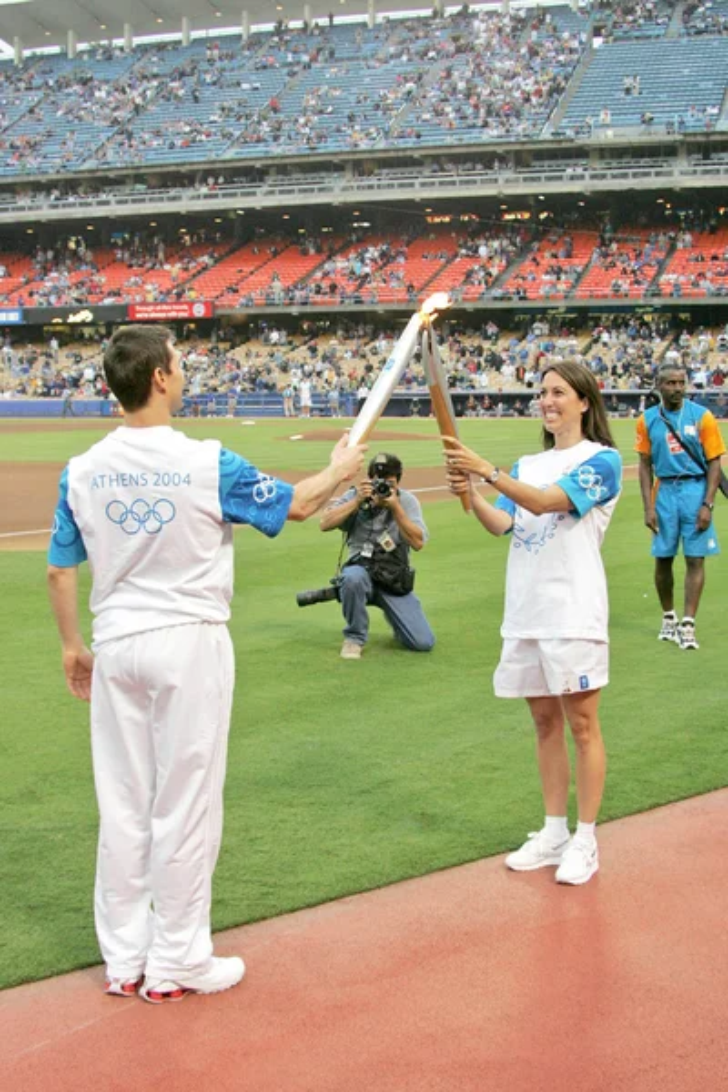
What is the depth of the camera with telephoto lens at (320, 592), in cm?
920.3
